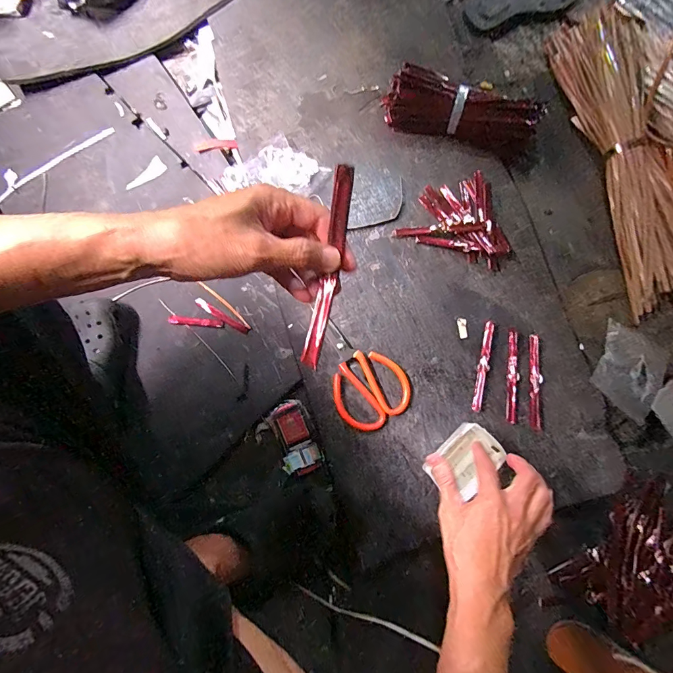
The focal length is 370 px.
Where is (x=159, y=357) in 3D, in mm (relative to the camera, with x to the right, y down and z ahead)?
(-288, 35, 606)

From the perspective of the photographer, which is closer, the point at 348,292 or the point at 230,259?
the point at 230,259

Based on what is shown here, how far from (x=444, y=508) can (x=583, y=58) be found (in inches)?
31.31

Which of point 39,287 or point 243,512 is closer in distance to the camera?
point 39,287

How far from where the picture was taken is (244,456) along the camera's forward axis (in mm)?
587

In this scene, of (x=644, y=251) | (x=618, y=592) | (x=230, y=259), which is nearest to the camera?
(x=230, y=259)

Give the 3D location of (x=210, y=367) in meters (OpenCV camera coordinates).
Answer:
(-0.207, 0.051, 0.611)

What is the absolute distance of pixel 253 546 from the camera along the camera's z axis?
546 mm

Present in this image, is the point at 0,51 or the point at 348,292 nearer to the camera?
the point at 348,292

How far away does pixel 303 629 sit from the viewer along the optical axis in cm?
53.5

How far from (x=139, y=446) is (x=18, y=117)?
62.6 cm

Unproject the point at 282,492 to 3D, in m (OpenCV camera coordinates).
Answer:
(-0.084, 0.241, 0.573)

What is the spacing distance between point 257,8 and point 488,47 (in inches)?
17.36

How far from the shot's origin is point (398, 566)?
0.542 meters

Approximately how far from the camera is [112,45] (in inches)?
28.24

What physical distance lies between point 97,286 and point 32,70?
69.5 centimetres

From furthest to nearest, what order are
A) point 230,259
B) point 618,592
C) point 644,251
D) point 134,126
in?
point 134,126, point 644,251, point 618,592, point 230,259

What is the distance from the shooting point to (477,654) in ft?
1.043

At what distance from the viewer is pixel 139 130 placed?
2.205 ft

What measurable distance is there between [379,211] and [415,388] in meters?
0.297

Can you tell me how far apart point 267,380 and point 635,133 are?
2.455 ft

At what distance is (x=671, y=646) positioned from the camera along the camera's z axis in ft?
1.586

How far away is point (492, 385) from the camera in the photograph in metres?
0.562
